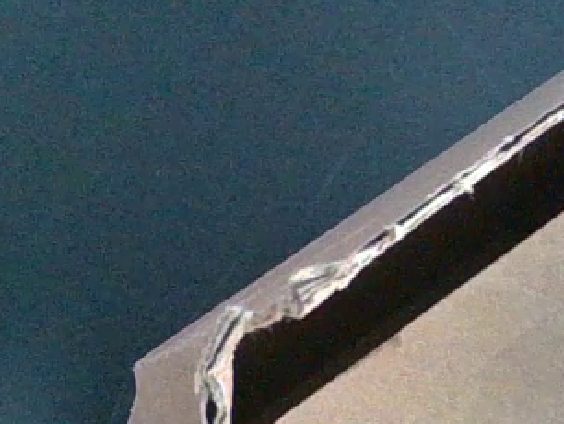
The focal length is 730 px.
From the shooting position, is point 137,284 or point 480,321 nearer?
point 480,321

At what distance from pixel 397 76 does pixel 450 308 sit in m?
0.271

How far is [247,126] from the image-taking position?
34.8 cm

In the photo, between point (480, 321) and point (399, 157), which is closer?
point (480, 321)

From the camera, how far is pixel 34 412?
0.264 m

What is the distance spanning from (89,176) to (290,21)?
0.138m

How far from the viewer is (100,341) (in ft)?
0.931

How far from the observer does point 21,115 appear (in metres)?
0.305

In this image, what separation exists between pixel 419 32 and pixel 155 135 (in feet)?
0.549

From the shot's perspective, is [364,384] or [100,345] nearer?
[364,384]

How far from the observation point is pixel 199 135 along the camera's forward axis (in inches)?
13.23

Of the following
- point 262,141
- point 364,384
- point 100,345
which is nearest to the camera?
point 364,384

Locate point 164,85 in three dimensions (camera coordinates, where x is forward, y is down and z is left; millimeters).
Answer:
(338, -57, 54)

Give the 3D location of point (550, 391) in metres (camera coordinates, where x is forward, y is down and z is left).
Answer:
(0.140, 0.034, -0.051)

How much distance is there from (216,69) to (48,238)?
4.65 inches

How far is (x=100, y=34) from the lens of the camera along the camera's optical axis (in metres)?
0.334

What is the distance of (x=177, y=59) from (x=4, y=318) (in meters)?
0.146

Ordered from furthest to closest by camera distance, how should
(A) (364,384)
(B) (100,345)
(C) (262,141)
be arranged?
(C) (262,141) → (B) (100,345) → (A) (364,384)

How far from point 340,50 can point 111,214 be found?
0.154 metres

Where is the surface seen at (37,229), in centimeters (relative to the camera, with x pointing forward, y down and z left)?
(29.0, 0.7, 10.0)

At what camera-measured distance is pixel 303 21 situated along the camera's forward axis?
0.384 meters

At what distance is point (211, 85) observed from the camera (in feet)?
1.141

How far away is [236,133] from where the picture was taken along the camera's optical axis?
34.4 centimetres
